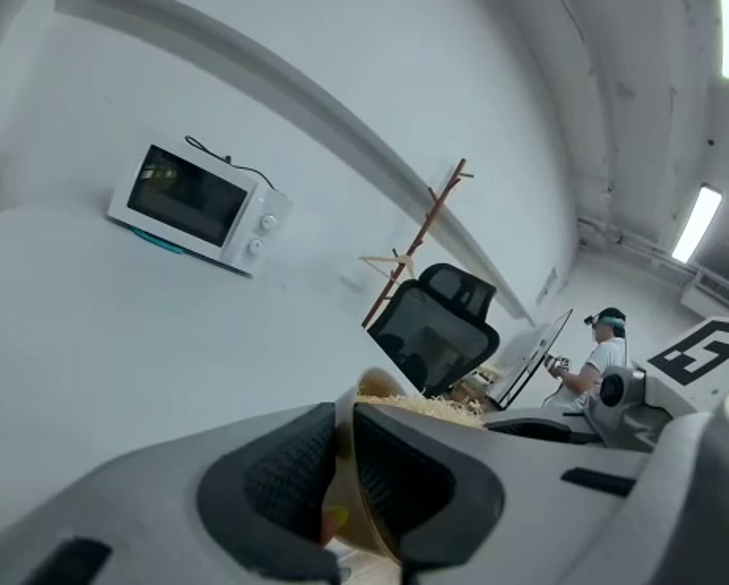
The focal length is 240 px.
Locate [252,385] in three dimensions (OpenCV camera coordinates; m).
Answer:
(-0.158, 0.134, 0.305)

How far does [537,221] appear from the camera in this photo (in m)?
2.15

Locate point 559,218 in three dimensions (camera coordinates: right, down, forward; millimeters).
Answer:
(2429, -898, 2458)

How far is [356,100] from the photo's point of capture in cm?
87.4

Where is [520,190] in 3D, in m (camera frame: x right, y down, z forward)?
(1.345, -0.864, 1.769)

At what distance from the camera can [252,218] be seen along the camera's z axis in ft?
1.82

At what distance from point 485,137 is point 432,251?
86.5cm

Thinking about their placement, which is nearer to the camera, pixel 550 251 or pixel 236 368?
pixel 236 368

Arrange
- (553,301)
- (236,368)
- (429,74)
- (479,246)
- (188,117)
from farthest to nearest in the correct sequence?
(553,301), (479,246), (429,74), (188,117), (236,368)

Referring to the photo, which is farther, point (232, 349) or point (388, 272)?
point (388, 272)

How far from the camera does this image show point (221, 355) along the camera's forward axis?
1.038 feet

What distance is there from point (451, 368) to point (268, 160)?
3.789ft

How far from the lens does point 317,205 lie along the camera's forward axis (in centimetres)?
114.0

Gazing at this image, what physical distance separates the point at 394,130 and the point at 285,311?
1.01 metres

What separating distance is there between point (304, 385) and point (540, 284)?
3.54m

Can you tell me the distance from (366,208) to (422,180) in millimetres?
352

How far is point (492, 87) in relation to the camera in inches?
46.83

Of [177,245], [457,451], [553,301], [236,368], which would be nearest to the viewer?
[457,451]

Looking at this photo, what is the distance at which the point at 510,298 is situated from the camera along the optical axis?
259.9cm

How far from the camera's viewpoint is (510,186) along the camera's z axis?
5.499 ft

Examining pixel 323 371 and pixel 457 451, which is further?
pixel 323 371

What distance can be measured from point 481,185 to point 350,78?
3.621ft

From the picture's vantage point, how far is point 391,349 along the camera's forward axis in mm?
1020
